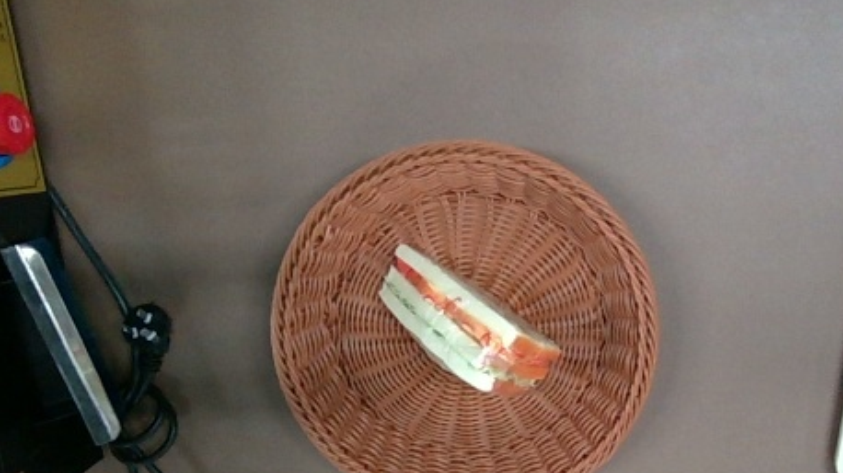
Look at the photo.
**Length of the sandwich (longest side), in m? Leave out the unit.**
0.141

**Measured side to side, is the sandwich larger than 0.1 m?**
no

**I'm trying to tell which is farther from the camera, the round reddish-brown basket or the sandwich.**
round reddish-brown basket

